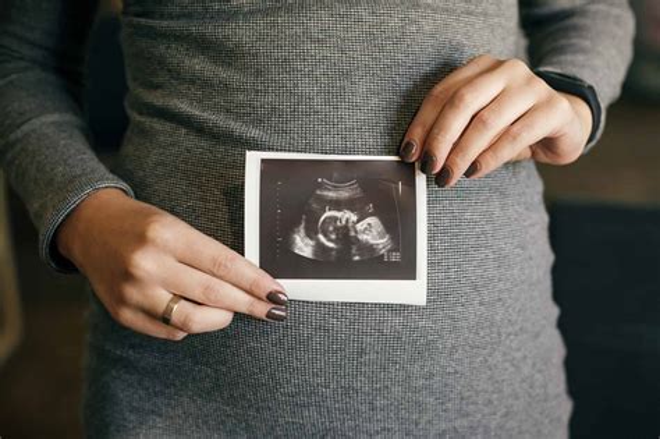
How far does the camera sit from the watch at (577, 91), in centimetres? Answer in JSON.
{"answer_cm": 66.3}

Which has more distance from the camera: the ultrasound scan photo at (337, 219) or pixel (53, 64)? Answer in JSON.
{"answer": "pixel (53, 64)"}

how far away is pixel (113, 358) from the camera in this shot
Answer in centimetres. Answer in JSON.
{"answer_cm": 67.2}

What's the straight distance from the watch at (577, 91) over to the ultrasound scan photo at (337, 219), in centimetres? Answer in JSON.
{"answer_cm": 18.7}

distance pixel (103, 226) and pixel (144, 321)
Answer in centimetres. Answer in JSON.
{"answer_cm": 6.2}

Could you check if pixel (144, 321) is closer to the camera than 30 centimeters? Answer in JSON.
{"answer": false}

